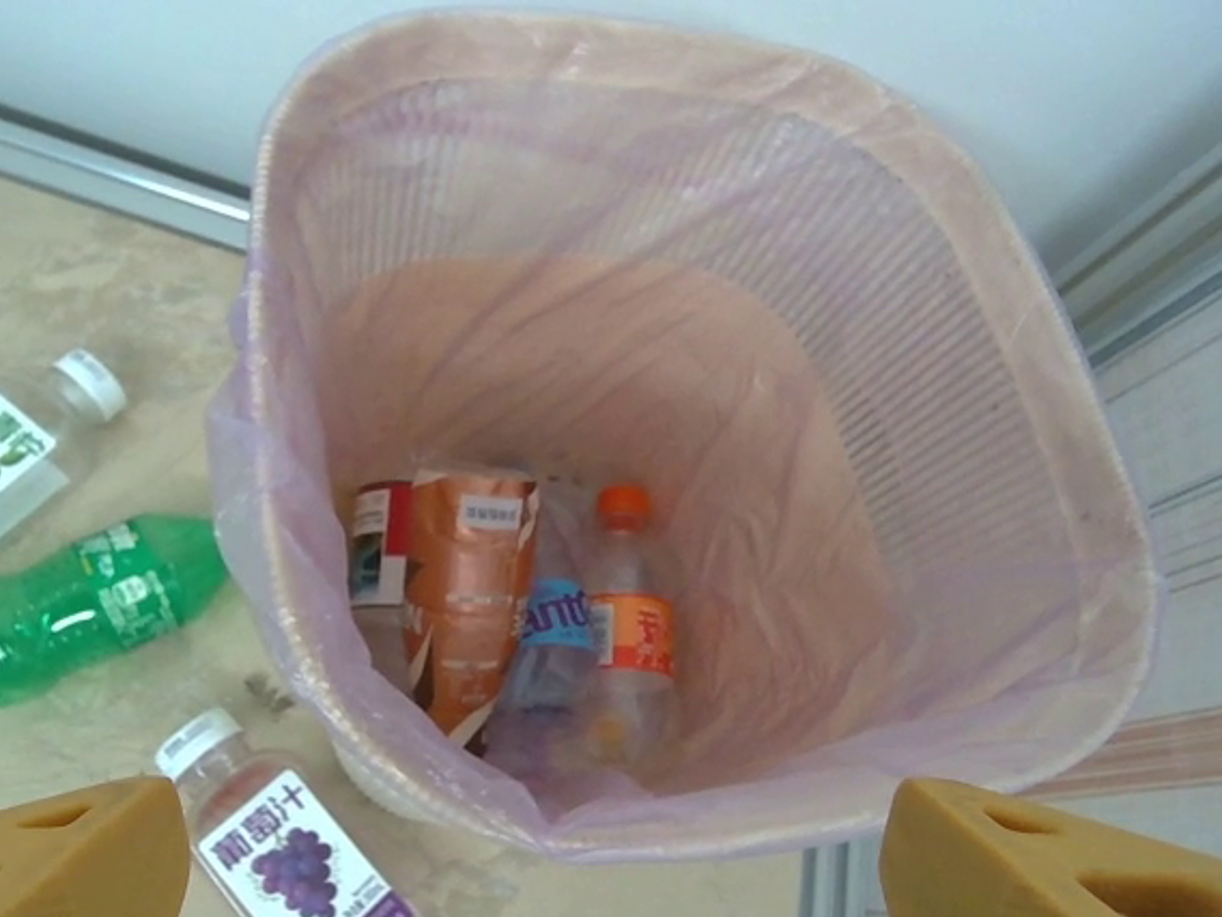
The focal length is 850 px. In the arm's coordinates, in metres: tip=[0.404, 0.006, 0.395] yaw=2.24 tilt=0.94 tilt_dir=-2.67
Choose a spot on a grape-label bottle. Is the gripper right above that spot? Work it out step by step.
Grape-label bottle: at (293, 883)
Spot straight below the gripper: (345, 889)
Offset right in the picture ≈ -0.023 m
Offset up in the picture ≈ 0.002 m
Picture right, in the arm's axes = (cos(yaw), sin(yaw)) = (cos(2.24), sin(2.24)) = (-0.620, 0.784)
Picture up, in the arm's axes = (-sin(yaw), cos(yaw)) = (-0.784, -0.620)
Move = offset right · picture right + offset up · picture up = -0.023 · (-0.620, 0.784) + 0.002 · (-0.784, -0.620) = (0.013, -0.019) m
New position = tip + move = (0.404, 0.006) + (0.013, -0.019) = (0.417, -0.013) m
Length of the move = √(0.013² + (-0.019)²) = 0.023 m
Lined up (within 0.02 m)? 0.023 ≥ 0.02, so no
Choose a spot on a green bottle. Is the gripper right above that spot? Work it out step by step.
Green bottle: at (72, 603)
Spot straight below the gripper: (345, 889)
Offset right in the picture ≈ -0.139 m
Offset up in the picture ≈ 0.119 m
Picture right, in the arm's axes = (cos(yaw), sin(yaw)) = (cos(2.24), sin(2.24)) = (-0.620, 0.784)
Picture up, in the arm's axes = (-sin(yaw), cos(yaw)) = (-0.784, -0.620)
Move = offset right · picture right + offset up · picture up = -0.139 · (-0.620, 0.784) + 0.119 · (-0.784, -0.620) = (-0.007, -0.183) m
New position = tip + move = (0.404, 0.006) + (-0.007, -0.183) = (0.397, -0.177) m
Length of the move = √((-0.007)² + (-0.183)²) = 0.183 m
Lined up (within 0.02 m)? 0.183 ≥ 0.02, so no
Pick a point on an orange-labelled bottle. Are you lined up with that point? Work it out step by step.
Orange-labelled bottle: at (633, 638)
Spot straight below the gripper: (345, 889)
Offset right in the picture ≈ 0.135 m
Offset up in the picture ≈ 0.123 m
Picture right, in the arm's axes = (cos(yaw), sin(yaw)) = (cos(2.24), sin(2.24)) = (-0.620, 0.784)
Picture up, in the arm's axes = (-sin(yaw), cos(yaw)) = (-0.784, -0.620)
Move = offset right · picture right + offset up · picture up = 0.135 · (-0.620, 0.784) + 0.123 · (-0.784, -0.620) = (-0.180, 0.030) m
New position = tip + move = (0.404, 0.006) + (-0.180, 0.030) = (0.224, 0.036) m
Length of the move = √((-0.180)² + 0.030²) = 0.182 m
Lined up (within 0.02 m)? 0.182 ≥ 0.02, so no
